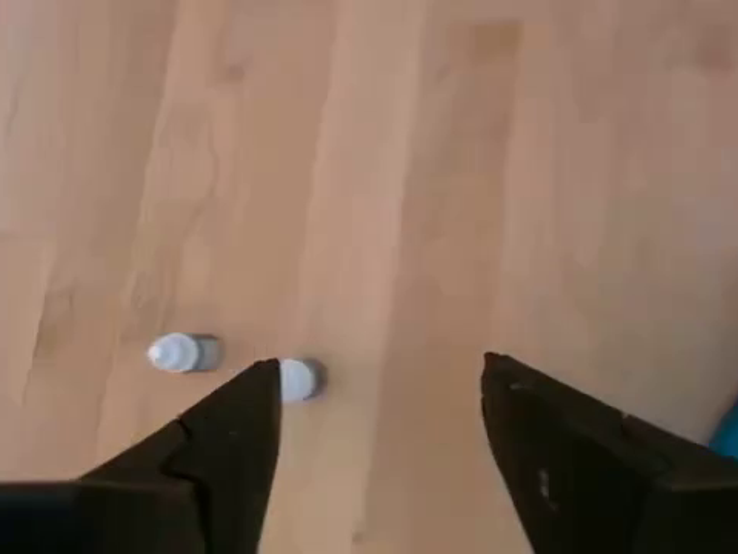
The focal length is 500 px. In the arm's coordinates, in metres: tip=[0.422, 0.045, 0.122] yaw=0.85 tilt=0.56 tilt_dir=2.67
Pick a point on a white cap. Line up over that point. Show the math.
White cap: pixel (299, 374)
Where the gripper would land: (396, 374)
Offset right in the picture ~ -0.040 m
Offset up in the picture ~ 0.000 m
Picture right, in the arm's axes = (cos(yaw), sin(yaw)) = (cos(0.85), sin(0.85)) = (0.660, 0.751)
Picture up, in the arm's axes = (-sin(yaw), cos(yaw)) = (-0.751, 0.660)
Move = offset right * picture right + offset up * picture up = -0.040 * (0.660, 0.751) + 0.000 * (-0.751, 0.660) = (-0.026, -0.030) m
New position = tip + move = (0.422, 0.045) + (-0.026, -0.030) = (0.396, 0.015) m
Length of the move = sqrt((-0.026)**2 + (-0.030)**2) = 0.040 m
Lined up to begin with (within 0.02 m)? 0.040 >= 0.02, so no
